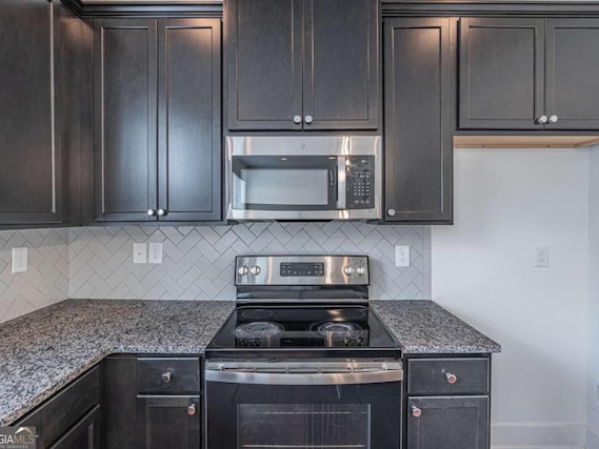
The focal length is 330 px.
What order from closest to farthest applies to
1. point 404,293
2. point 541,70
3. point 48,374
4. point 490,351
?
point 48,374, point 490,351, point 541,70, point 404,293

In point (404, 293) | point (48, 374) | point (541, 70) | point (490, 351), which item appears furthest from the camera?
point (404, 293)

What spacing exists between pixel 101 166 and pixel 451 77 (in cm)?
177

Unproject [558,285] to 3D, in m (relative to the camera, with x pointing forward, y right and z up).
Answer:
(1.96, 1.55, -0.36)

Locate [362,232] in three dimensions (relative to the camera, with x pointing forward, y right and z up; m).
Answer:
(1.96, 0.37, -0.05)

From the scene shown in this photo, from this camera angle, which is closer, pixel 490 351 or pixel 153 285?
pixel 490 351

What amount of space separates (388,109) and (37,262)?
1.96 metres

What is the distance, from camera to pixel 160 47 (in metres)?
1.64

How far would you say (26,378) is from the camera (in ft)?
3.38

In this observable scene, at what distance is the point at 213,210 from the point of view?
5.45 ft

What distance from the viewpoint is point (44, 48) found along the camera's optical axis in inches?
55.5

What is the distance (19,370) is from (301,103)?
57.8 inches

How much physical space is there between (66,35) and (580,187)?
2832mm

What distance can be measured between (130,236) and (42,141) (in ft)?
2.42

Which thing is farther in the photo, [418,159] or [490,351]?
[418,159]

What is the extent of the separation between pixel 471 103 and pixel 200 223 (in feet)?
4.76

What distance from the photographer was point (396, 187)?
63.8 inches

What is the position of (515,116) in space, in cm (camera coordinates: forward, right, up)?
(160, 105, 53)

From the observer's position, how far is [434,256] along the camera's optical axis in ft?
6.46

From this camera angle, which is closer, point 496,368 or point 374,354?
point 374,354

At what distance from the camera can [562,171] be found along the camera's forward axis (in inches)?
76.2

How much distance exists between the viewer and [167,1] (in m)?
1.62

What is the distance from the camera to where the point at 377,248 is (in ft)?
6.46
